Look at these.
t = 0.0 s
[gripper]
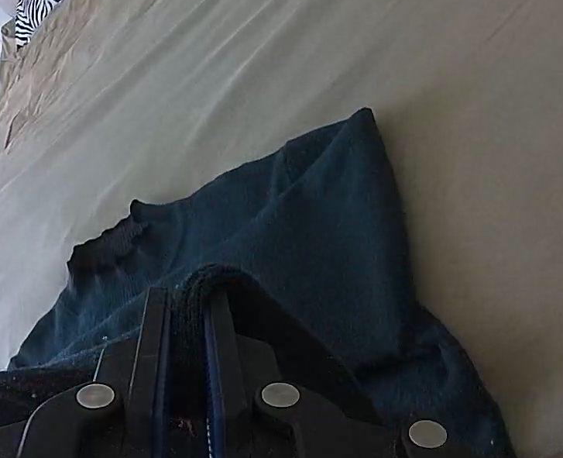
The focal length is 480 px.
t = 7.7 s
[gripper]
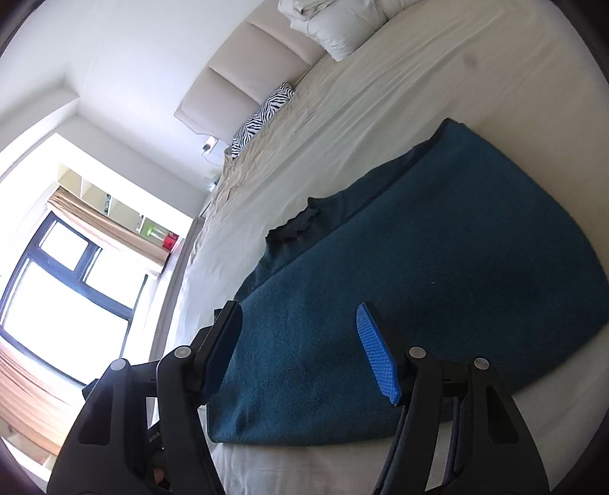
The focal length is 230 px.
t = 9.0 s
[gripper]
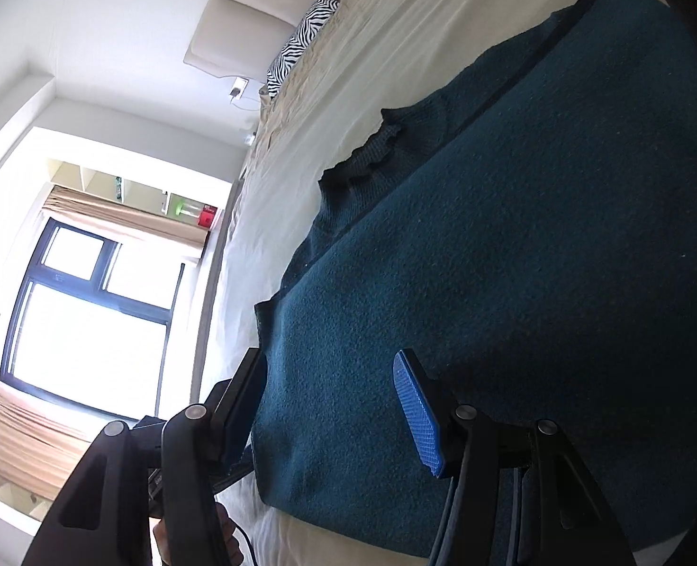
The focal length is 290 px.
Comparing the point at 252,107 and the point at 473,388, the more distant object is the point at 252,107.
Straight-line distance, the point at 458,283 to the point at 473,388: 5 centimeters.
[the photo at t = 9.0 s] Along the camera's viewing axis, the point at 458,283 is 13 centimeters out.
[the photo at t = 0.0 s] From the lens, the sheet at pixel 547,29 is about 27 centimeters away.
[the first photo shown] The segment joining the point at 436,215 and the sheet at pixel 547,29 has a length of 15 centimeters.
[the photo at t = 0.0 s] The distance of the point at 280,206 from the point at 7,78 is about 148 centimeters.
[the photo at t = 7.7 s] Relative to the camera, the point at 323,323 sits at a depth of 21 centimeters.
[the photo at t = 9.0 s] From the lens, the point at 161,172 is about 182 centimeters away.
